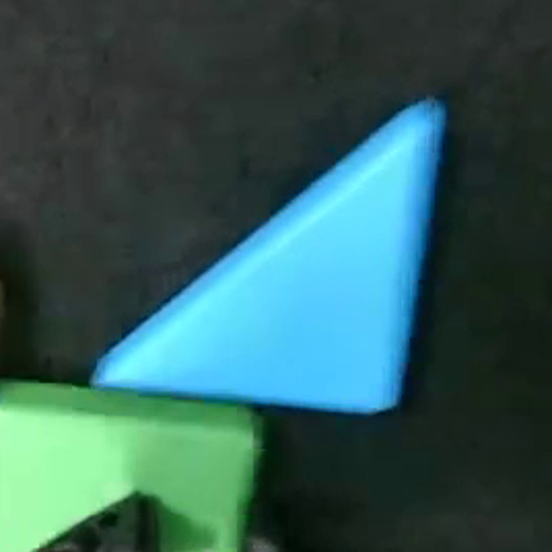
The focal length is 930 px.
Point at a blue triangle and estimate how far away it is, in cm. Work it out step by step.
Pixel: (299, 322)
Edges: (257, 232), (396, 400)
Size in the image = sqrt((396 - 257)^2 + (400 - 232)^2) = 218 px
Physical size ≈ 2.6 cm
Distance from the camera = focal length * physical size / size in the image = 930 * 2.6 / 218 = 11.1 cm
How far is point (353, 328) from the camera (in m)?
0.105
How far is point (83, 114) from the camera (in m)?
0.099
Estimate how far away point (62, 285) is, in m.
0.109
